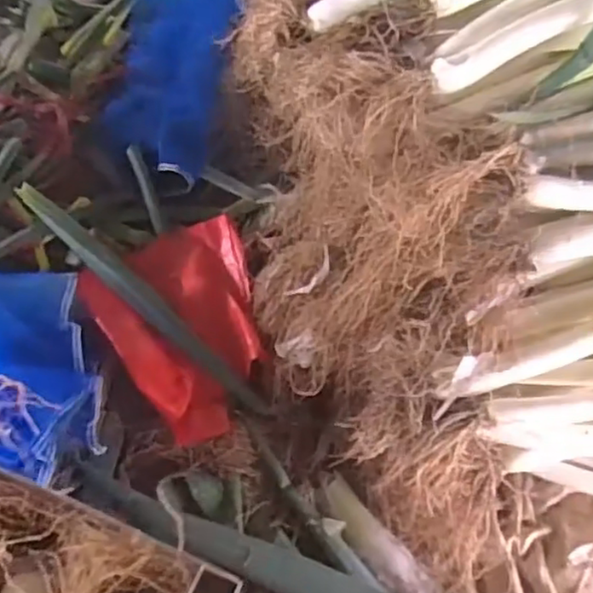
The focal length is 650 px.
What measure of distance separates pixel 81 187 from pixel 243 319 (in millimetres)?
292

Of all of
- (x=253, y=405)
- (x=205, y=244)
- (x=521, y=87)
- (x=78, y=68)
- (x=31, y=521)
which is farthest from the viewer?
(x=78, y=68)

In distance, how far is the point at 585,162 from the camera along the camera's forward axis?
22.96 inches

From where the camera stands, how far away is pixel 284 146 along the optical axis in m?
0.811

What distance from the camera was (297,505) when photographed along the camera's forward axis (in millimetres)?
639

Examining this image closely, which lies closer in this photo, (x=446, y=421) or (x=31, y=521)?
(x=31, y=521)

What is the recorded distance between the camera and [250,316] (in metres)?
0.720

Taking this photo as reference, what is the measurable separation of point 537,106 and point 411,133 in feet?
0.355

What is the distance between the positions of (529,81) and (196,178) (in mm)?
406

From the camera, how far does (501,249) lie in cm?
55.6

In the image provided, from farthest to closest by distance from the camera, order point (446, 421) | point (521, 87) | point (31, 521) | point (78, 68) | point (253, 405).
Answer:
point (78, 68)
point (253, 405)
point (521, 87)
point (446, 421)
point (31, 521)

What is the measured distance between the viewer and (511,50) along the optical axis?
56.3cm

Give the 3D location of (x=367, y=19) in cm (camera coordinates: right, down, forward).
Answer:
(6.5, -25.5, 60.2)

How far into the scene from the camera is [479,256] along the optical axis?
551mm

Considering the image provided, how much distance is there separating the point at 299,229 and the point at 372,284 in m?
0.186

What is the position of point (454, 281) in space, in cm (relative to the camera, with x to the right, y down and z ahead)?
(13.6, -1.3, 55.9)

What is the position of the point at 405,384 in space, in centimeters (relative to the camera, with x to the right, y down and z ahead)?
(9.0, 7.3, 53.5)

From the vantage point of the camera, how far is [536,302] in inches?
22.87

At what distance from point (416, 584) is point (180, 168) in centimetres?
53.7

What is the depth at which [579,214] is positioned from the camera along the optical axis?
1.824ft

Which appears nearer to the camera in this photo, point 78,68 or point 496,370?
point 496,370

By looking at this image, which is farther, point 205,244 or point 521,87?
point 205,244

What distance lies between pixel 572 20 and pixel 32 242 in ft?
2.008
